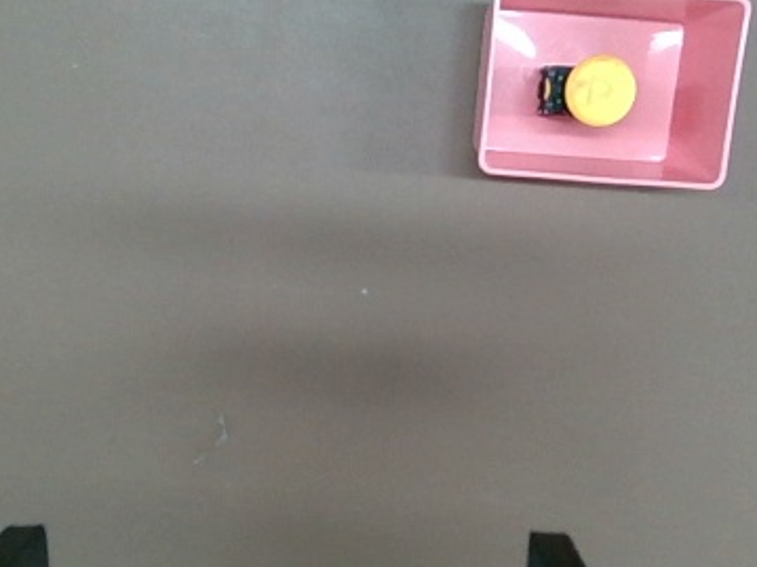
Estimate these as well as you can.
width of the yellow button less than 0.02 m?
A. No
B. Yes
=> A. No
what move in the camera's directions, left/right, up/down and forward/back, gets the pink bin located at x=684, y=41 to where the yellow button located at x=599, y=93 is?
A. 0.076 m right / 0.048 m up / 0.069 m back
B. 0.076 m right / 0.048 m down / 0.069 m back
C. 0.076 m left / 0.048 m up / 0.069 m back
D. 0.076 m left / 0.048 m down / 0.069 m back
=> D. 0.076 m left / 0.048 m down / 0.069 m back
